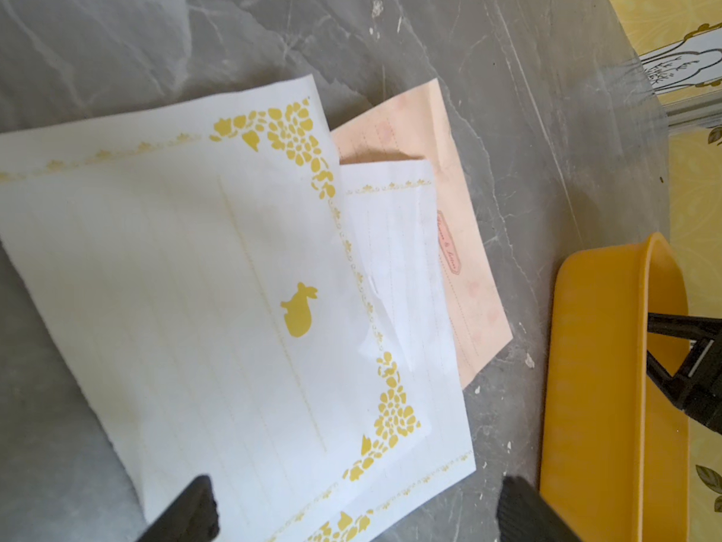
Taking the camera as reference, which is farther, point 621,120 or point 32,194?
point 621,120

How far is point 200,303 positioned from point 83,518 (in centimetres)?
6.1

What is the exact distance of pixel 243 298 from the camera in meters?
0.134

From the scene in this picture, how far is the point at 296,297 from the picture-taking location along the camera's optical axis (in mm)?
142

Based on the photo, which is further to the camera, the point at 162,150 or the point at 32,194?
the point at 162,150

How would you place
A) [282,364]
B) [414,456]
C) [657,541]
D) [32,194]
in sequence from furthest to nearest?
1. [657,541]
2. [414,456]
3. [282,364]
4. [32,194]

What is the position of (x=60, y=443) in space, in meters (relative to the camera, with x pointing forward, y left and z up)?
(0.100, 0.078, -0.042)

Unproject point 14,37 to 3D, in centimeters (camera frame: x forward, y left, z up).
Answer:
(9.8, 8.7, 5.5)

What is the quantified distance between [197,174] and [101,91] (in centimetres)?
3.2

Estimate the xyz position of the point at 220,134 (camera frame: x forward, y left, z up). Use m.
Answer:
(0.127, 0.045, 0.041)

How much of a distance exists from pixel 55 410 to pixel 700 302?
0.842 m

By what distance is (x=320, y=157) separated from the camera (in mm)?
147

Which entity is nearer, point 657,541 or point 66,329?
point 66,329

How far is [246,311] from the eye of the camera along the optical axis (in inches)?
5.27

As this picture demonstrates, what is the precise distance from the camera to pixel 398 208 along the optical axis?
0.556 ft

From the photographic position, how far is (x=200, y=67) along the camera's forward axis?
0.130 meters

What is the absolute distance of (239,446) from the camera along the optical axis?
131mm

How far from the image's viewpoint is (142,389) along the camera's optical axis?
113mm

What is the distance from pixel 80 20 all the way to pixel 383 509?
191 millimetres

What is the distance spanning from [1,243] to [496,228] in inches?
9.63

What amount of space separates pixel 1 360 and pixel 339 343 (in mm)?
97

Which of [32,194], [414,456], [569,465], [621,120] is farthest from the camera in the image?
[621,120]

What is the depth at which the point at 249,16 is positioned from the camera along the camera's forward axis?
0.470 feet
